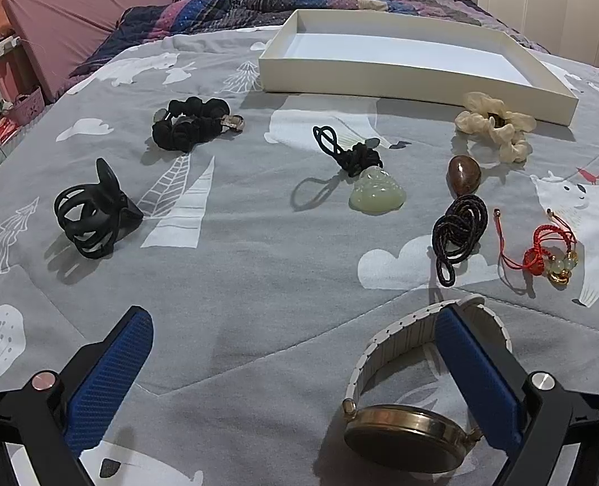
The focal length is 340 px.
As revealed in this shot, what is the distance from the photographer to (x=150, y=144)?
25.9 cm

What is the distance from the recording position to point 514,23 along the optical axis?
5.906ft

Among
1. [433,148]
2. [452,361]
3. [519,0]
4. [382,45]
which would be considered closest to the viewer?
[452,361]

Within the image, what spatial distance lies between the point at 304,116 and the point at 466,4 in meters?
2.34

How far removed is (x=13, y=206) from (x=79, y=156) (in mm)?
77

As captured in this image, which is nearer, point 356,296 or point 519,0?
point 356,296

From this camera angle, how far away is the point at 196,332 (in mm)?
154

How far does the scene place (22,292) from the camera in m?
0.17

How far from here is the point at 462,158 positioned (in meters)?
0.22

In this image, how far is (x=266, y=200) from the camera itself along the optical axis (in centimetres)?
21.1

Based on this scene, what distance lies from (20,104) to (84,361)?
4.968 ft

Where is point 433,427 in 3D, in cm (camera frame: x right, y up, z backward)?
(4.0, -5.6, -8.8)

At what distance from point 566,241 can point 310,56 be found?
0.34 m

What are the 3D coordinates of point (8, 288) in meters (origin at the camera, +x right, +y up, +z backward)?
(-0.190, -0.035, -0.166)

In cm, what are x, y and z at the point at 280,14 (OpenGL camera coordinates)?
(-8.8, 108.9, -139.2)

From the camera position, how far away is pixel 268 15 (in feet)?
4.58

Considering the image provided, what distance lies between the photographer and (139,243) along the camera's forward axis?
19.1 cm

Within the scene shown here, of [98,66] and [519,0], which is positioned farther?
[519,0]

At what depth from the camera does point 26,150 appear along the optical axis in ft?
0.91

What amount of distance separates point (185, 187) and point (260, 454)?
172mm

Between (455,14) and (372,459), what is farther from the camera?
(455,14)

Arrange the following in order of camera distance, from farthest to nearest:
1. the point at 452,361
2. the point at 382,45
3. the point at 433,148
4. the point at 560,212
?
the point at 382,45, the point at 433,148, the point at 560,212, the point at 452,361

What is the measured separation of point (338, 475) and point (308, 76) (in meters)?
0.30
